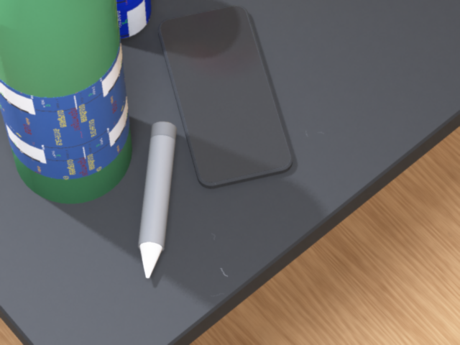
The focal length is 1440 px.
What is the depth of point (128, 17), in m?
1.093
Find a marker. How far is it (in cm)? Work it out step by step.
Location: (157, 193)
Edges: (143, 198), (168, 201)
Size in the image = √((168 - 143)² + (201 - 198)²) = 25 px
True size ≈ 1.8 cm
Distance = focal length · true size / size in the image = 1440 · 1.8 / 25 = 103.7 cm
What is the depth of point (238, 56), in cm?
110.6
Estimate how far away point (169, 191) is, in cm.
104.8
